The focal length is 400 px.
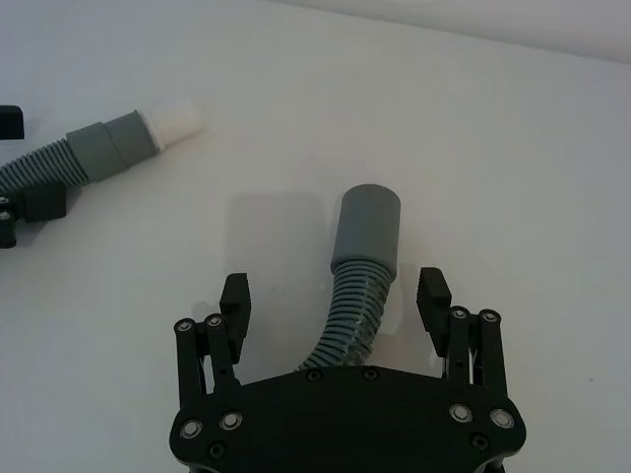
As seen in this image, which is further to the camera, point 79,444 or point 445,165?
point 445,165

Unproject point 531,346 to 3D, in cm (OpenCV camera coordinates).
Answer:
(9.4, 4.8, 17.1)

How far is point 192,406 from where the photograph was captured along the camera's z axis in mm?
107

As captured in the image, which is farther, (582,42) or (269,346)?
(582,42)

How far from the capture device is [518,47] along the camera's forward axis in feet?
0.928

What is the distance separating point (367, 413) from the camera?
10.3 centimetres

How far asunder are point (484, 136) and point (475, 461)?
0.194 meters

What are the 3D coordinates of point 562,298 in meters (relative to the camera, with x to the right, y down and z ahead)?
(0.114, 0.029, 0.182)

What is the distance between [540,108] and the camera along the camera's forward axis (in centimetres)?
24.9

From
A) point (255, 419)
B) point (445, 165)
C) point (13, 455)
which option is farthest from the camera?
point (445, 165)

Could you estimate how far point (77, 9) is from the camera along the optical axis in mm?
300

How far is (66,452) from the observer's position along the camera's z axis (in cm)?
14.8

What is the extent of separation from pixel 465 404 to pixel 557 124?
20.8 centimetres

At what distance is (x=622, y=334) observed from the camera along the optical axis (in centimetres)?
17.2

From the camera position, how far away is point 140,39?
28.1 centimetres

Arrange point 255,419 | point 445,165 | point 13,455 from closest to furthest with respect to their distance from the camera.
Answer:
1. point 255,419
2. point 13,455
3. point 445,165

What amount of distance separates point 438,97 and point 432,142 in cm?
4.1

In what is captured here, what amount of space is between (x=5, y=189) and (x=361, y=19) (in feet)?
0.835

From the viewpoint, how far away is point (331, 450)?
0.310 ft

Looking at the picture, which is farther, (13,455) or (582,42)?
(582,42)

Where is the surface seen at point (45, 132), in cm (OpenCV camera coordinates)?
(-15.5, -6.0, 22.8)

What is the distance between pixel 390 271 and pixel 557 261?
9.2 cm

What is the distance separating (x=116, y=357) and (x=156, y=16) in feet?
0.831
